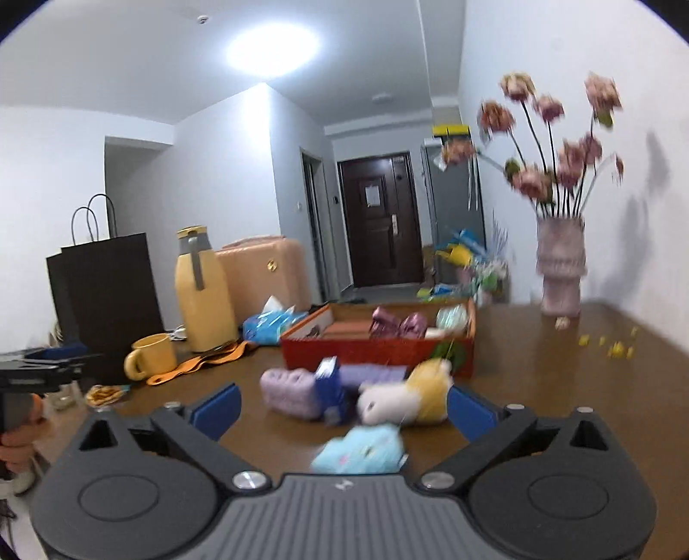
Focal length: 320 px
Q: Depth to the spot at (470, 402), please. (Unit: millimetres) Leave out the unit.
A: 106
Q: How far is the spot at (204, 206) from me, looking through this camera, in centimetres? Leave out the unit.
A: 316.9
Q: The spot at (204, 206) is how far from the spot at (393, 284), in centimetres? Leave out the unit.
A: 314.5
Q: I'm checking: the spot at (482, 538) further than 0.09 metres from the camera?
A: Nope.
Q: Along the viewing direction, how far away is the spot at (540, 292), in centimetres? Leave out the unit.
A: 138.1
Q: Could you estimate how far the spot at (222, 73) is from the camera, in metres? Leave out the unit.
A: 2.243
